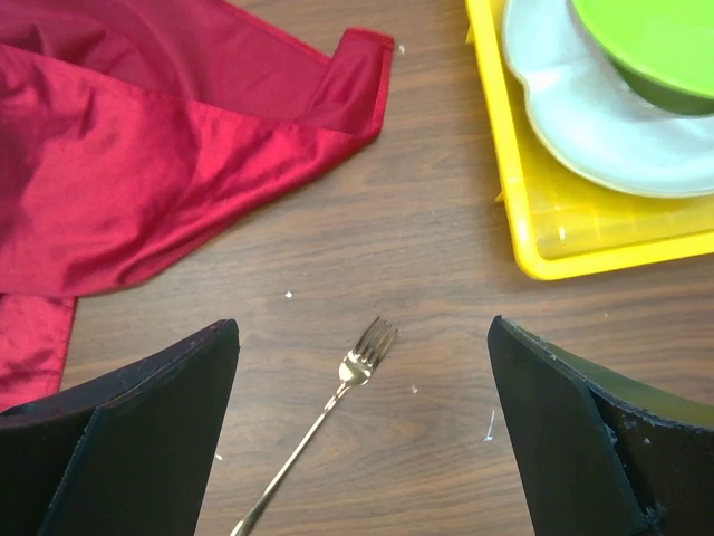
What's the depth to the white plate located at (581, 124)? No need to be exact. ~283 millimeters
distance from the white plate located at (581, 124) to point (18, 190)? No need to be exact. ~436 millimeters
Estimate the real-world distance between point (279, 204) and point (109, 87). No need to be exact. ~180 millimeters
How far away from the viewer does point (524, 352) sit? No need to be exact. ~117 millimeters
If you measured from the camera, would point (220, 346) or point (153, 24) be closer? point (220, 346)
